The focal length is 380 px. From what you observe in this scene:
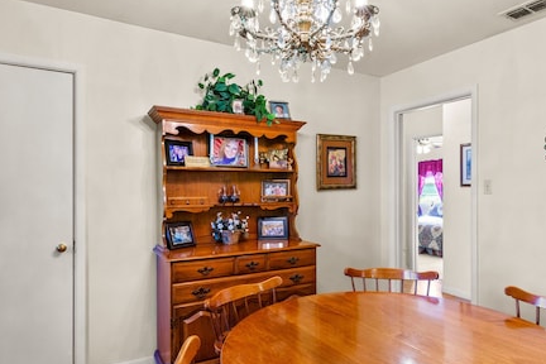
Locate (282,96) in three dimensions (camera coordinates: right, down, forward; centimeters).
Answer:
(9, -76, 338)

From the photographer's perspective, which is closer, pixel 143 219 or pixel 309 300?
pixel 309 300

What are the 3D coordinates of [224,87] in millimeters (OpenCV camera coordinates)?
(-368, -720, 2934)

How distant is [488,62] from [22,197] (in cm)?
349

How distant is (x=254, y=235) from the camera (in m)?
3.20

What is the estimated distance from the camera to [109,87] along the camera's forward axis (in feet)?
9.03

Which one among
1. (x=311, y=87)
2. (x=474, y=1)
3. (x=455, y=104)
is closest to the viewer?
(x=474, y=1)

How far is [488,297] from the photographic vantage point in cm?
285

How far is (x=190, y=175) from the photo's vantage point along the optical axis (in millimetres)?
2969

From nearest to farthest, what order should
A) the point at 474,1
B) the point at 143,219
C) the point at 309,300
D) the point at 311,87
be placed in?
the point at 309,300
the point at 474,1
the point at 143,219
the point at 311,87

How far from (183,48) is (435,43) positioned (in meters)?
2.03

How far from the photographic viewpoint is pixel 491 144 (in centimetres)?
287

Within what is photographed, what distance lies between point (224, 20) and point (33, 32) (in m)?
1.24

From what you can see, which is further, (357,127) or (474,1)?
(357,127)

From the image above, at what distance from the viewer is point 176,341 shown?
2419 millimetres

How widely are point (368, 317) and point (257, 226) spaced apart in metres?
1.62

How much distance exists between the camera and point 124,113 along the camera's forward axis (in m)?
2.79

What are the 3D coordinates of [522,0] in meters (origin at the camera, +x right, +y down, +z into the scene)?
(1.59, -1.15, 2.35)

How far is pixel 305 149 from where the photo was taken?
352 cm

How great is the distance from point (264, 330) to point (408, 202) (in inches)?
134

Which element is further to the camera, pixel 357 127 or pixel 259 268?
pixel 357 127

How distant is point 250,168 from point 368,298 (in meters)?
1.40

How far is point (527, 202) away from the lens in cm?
263
